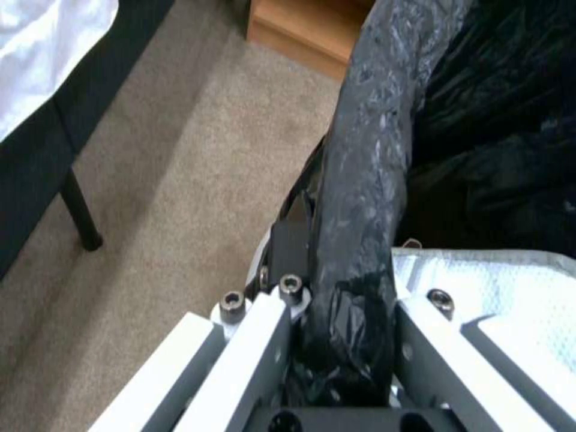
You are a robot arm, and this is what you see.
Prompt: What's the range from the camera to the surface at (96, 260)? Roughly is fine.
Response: 51 cm.

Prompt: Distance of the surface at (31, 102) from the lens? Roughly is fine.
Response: 21 cm.

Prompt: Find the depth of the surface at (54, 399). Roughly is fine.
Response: 41 cm.

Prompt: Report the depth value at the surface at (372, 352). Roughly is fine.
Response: 8 cm.

